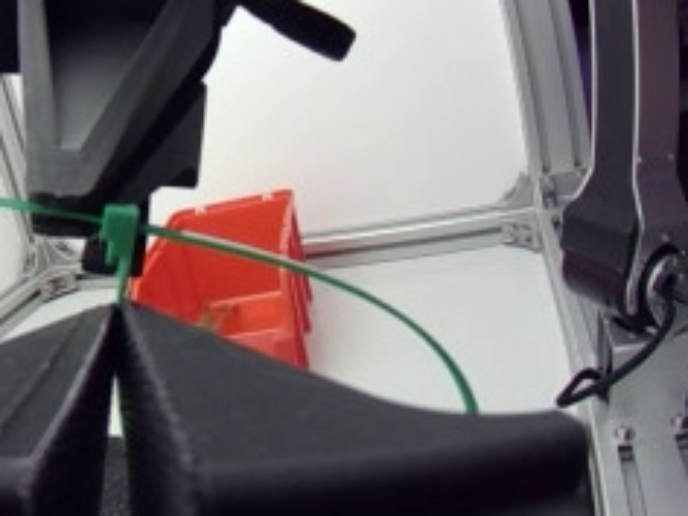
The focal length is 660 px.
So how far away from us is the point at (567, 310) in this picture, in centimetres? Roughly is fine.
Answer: It's 59 centimeters away.
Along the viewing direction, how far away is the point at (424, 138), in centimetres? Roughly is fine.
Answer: The point at (424, 138) sits about 80 centimeters away.
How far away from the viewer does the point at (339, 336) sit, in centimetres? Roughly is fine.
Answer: Maybe 67 centimeters.
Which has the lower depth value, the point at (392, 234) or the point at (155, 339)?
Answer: The point at (155, 339), by the look of it.
